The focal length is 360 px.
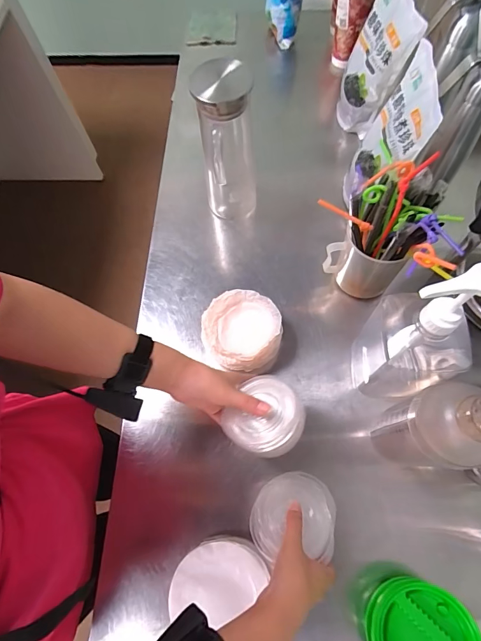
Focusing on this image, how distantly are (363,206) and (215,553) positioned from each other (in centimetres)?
56.3

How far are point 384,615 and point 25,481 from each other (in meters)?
0.47

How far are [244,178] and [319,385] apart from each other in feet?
1.51

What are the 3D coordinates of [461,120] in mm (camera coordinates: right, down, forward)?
(372, -336, 612)

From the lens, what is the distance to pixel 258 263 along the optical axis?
2.316 feet

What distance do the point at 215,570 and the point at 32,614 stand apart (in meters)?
0.24

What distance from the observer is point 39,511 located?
41.0 cm

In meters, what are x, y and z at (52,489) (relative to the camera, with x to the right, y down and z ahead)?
(-0.234, 0.211, 0.443)

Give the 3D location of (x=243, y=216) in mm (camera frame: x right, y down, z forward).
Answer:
(7, -217, 760)

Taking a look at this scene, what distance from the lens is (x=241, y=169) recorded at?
0.76 meters

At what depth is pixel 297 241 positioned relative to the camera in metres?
0.71

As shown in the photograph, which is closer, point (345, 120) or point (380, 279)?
point (380, 279)

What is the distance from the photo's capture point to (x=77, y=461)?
0.52m

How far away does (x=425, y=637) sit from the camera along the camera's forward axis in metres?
0.43

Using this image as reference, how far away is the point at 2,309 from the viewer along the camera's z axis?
1.216 ft

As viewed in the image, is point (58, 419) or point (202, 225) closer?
point (58, 419)

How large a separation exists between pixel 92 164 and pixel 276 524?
1.96m

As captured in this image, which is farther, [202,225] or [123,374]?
[202,225]

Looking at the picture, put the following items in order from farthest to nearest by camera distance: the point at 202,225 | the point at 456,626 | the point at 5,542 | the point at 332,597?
the point at 202,225 > the point at 332,597 > the point at 456,626 > the point at 5,542

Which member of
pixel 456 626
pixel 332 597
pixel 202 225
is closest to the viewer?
pixel 456 626

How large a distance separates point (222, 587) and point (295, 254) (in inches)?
22.18

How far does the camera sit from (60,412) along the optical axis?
508 mm

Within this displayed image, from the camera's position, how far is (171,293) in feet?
2.27
